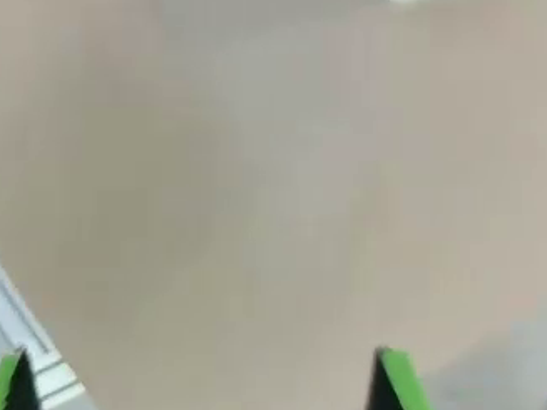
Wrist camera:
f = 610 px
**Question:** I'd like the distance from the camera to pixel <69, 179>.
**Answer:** The z-distance from the camera to pixel <69, 179> is 41.3 centimeters.

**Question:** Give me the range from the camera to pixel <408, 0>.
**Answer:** Relative to the camera, pixel <408, 0> sits at a depth of 42.5 centimeters.

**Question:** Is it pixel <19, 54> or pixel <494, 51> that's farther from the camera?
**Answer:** Of pixel <19, 54> and pixel <494, 51>, the one with the larger depth is pixel <494, 51>.

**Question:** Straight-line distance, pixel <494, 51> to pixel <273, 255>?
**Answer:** In the real scene, pixel <494, 51> and pixel <273, 255> are separated by 24.0 centimeters, point to point.

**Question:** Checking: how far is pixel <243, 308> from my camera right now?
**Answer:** Pixel <243, 308> has a depth from the camera of 46.7 centimeters.

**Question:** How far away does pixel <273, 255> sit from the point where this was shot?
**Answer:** Relative to the camera, pixel <273, 255> sits at a depth of 46.0 centimeters.

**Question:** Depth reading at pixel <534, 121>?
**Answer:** From where the picture was taken, pixel <534, 121> is about 48.1 centimeters away.

